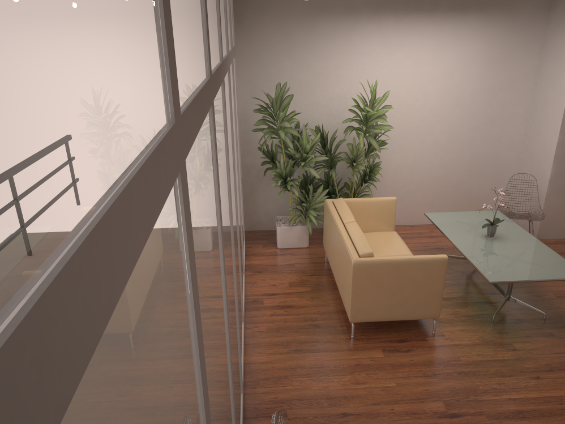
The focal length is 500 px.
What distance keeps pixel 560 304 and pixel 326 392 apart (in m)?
2.89

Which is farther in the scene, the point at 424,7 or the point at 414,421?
the point at 424,7

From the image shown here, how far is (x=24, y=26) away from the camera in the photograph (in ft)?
1.21

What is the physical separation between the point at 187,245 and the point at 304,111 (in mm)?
5845

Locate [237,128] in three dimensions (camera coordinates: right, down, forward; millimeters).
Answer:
(-493, -905, 5590)

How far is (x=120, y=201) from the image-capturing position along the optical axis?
1.87 ft

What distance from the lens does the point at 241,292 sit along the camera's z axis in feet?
15.0

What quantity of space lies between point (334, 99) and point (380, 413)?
4285 millimetres

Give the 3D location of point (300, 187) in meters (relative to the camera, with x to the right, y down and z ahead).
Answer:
(0.24, -0.32, 6.70)

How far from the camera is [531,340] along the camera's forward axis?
14.9 ft

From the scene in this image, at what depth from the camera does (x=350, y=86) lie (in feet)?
21.9

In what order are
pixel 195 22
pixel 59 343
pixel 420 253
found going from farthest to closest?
1. pixel 420 253
2. pixel 195 22
3. pixel 59 343

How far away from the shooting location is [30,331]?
32 cm

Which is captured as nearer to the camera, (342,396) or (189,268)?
(189,268)

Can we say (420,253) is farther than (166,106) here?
Yes

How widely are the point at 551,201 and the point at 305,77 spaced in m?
3.59

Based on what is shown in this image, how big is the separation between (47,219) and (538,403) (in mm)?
4246

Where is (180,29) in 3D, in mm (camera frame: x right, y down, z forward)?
(-240, -430, 1229)

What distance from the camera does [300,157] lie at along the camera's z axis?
6.05 metres

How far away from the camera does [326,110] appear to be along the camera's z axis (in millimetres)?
6768

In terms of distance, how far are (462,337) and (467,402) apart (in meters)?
0.94

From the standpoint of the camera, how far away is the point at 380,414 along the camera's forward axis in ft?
12.0

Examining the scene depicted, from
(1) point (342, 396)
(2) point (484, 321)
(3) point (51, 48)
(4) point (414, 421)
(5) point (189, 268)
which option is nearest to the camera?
(3) point (51, 48)
